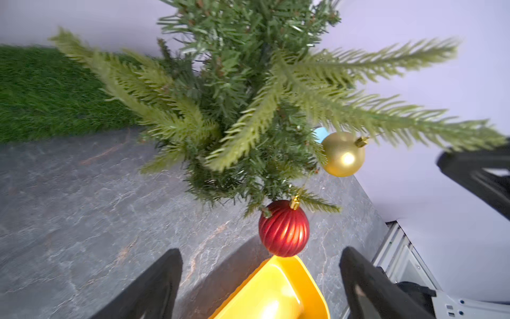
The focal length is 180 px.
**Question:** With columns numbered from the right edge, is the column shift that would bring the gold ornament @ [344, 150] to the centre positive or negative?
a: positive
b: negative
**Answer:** a

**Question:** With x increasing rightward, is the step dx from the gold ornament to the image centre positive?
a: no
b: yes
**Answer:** a

